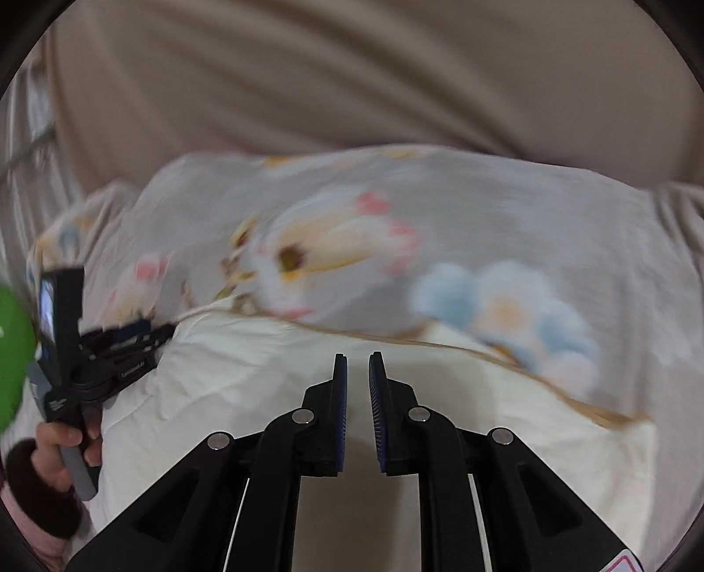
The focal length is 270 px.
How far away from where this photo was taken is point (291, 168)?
37.2 centimetres

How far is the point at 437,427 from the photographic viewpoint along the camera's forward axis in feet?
0.218

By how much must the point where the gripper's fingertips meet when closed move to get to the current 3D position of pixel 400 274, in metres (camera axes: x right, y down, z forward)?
(0.039, -0.054, 0.092)

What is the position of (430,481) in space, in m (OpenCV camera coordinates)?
(0.018, 0.042, 0.048)

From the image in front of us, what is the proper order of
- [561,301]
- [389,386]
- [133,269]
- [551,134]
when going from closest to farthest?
[389,386] < [561,301] < [551,134] < [133,269]

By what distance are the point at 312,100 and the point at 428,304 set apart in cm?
31.0

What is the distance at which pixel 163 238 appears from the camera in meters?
0.346

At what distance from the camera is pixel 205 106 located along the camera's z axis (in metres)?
0.318

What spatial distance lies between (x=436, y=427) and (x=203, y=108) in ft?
1.688

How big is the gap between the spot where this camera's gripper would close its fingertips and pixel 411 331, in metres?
0.080

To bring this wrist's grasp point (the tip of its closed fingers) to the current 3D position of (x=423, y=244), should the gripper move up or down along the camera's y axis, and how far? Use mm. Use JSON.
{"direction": "up", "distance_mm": 81}

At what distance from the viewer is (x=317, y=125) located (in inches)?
13.19

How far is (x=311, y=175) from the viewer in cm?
34.0

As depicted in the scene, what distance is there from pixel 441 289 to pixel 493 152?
0.261 m

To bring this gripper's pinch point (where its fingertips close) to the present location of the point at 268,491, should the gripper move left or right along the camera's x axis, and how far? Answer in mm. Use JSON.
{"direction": "left", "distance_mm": 19}

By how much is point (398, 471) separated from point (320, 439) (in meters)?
0.024

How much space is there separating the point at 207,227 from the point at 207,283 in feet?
0.370

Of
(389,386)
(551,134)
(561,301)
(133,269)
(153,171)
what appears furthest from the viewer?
(153,171)

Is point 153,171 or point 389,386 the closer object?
point 389,386

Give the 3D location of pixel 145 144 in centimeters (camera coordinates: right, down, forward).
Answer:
(-45.1, -32.9, 38.7)

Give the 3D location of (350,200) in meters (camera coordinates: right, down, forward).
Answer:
(-0.003, -0.099, 0.271)

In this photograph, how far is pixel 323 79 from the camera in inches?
10.42

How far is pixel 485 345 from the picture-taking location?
17.9 centimetres

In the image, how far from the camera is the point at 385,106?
0.951 feet

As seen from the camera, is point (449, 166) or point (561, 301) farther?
point (449, 166)

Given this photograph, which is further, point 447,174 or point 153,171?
point 153,171

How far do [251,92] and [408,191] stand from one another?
0.279 metres
